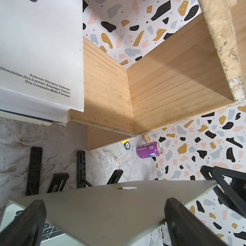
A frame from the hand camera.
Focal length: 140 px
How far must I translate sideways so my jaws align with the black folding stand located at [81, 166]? Left: 0.082 m
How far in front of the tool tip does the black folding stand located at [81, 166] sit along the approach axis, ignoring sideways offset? 0.294 m
